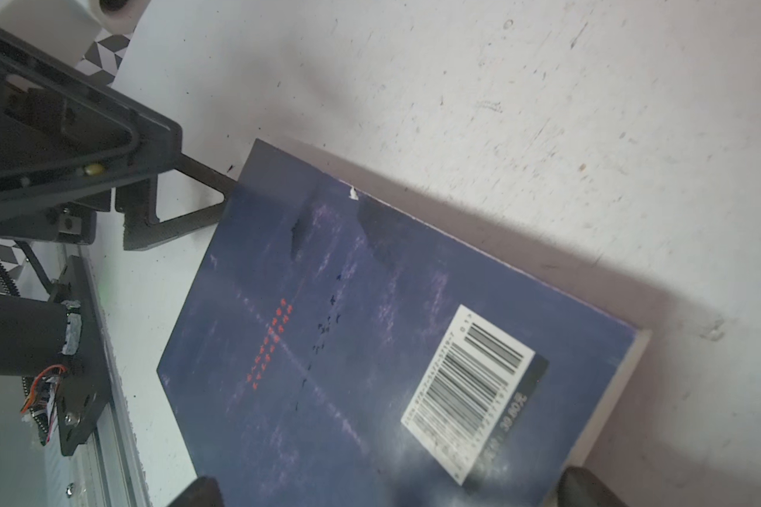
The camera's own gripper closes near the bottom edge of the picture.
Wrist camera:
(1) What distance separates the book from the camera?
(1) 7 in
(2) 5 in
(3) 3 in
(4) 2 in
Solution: (2) 5 in
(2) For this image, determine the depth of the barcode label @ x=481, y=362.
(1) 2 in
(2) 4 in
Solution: (2) 4 in
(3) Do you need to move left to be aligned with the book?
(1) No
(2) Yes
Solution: (1) No
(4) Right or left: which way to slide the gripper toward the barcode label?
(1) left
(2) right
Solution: (2) right
